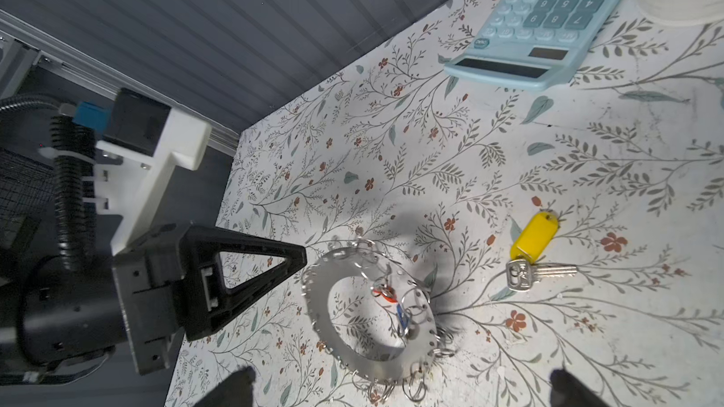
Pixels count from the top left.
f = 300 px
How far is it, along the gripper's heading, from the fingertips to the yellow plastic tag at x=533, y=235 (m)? 0.154 metres.
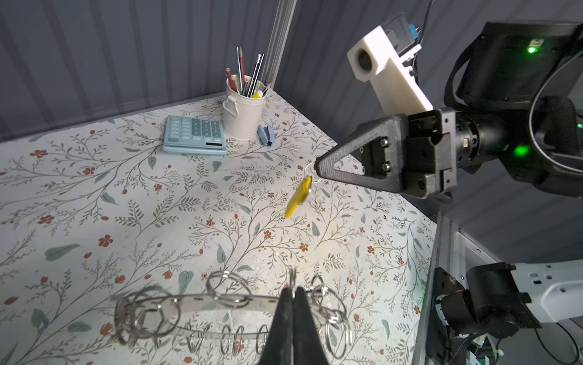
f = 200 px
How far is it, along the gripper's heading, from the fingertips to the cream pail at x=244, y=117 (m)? 0.431 metres.
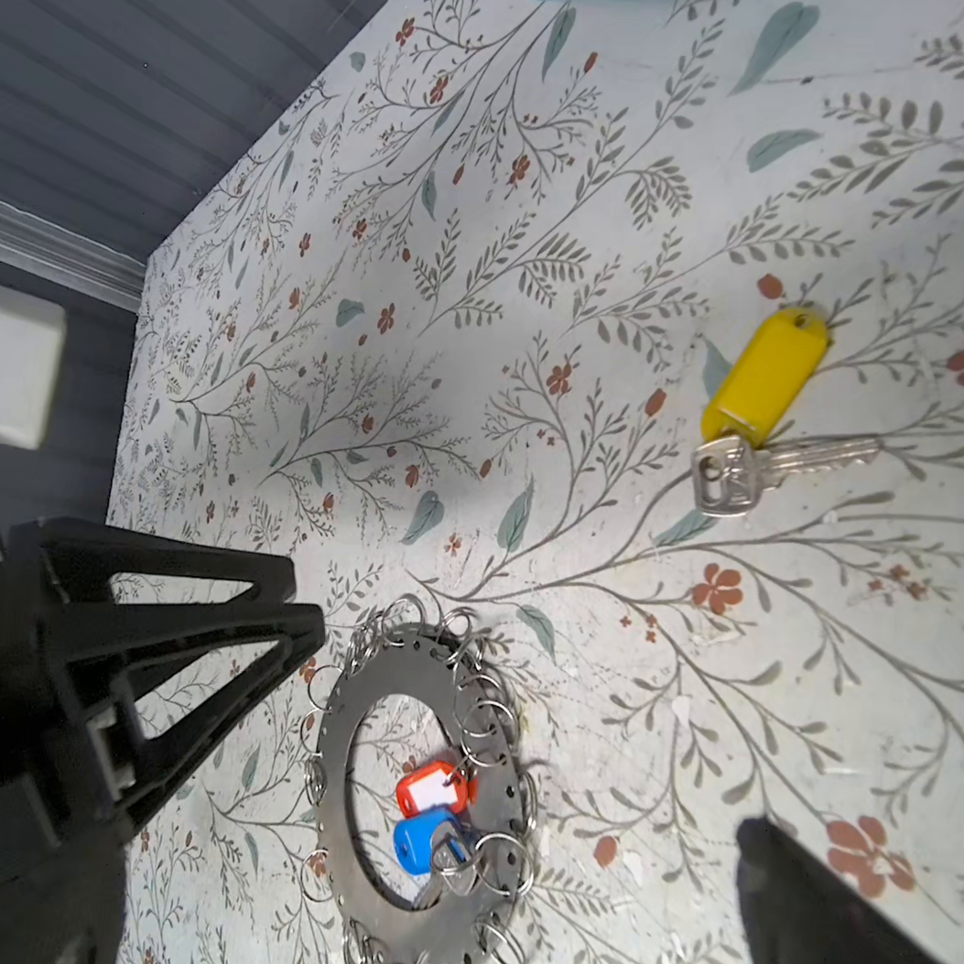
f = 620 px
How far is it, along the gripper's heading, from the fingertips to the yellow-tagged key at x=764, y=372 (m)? 0.134 metres.
